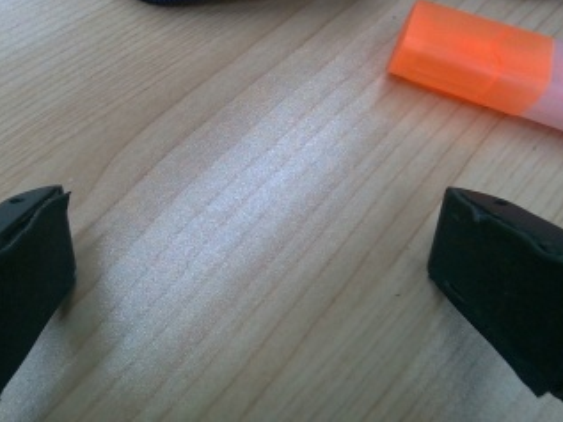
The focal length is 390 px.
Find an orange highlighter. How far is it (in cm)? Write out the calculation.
Pixel: (491, 62)
Edges: (494, 108), (519, 29)
Span in pixels = sqrt((519 - 494)**2 + (108 - 29)**2) = 83 px
True span ~ 2.4 cm
Distance from the camera = focal length * true span / span in pixels = 390 * 2.4 / 83 = 11.3 cm
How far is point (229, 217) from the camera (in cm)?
10.4
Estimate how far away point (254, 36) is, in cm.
13.0
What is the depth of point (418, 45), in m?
0.110
